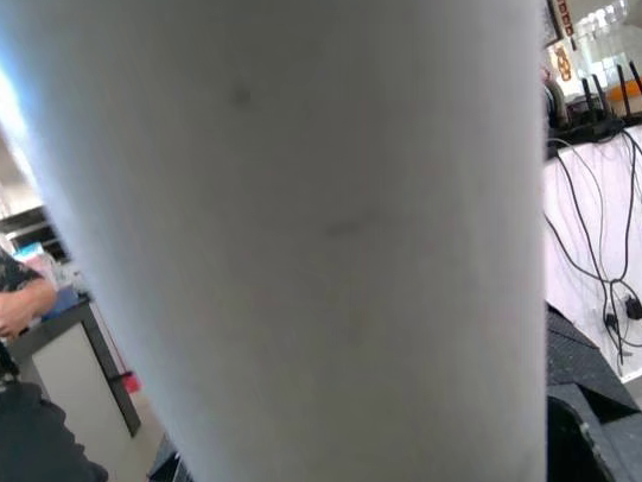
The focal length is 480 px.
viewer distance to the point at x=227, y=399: 6 centimetres
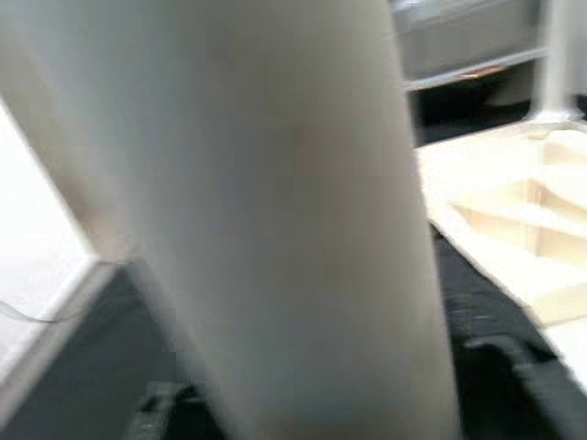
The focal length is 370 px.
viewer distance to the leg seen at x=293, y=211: 5 centimetres
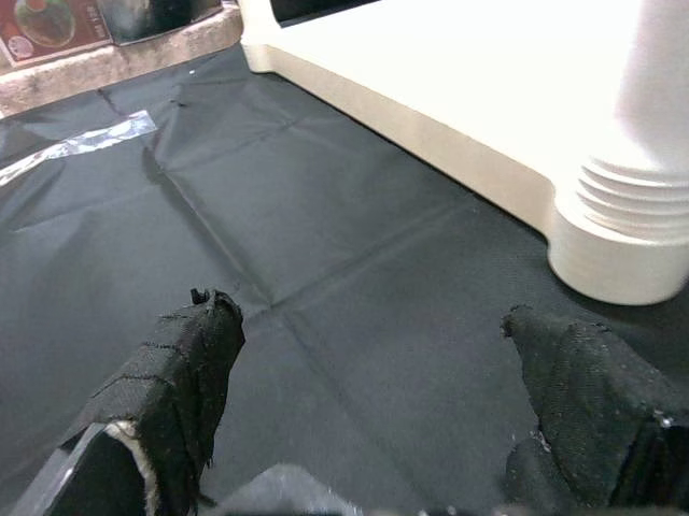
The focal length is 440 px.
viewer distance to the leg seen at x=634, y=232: 16 centimetres
